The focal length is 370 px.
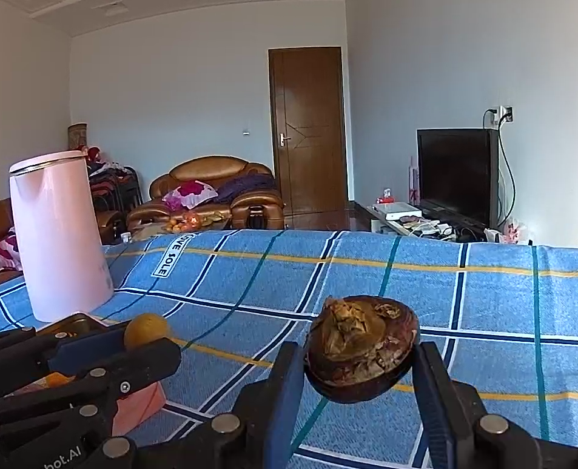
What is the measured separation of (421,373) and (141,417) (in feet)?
0.761

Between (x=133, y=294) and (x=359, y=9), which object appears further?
(x=359, y=9)

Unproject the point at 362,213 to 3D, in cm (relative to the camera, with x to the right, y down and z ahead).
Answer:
(81.3, -23.6, 410.2)

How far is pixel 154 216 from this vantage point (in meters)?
3.413

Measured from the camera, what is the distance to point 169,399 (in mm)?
269

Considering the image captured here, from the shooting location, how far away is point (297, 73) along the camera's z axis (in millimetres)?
4232

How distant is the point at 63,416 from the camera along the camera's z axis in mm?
97

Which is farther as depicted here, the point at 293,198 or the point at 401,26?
the point at 293,198

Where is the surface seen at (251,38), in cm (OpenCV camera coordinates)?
(-53.2, -233.4, 402.2)

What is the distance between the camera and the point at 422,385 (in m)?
0.093

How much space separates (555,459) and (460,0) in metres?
2.235

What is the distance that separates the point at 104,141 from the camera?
4089 mm

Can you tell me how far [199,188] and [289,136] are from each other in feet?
4.562

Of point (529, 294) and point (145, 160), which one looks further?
point (145, 160)

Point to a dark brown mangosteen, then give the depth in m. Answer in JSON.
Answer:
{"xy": [362, 348], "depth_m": 0.111}

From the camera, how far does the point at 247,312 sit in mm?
400

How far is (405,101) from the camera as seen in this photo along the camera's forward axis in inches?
103.86

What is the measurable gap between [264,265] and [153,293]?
0.540 ft
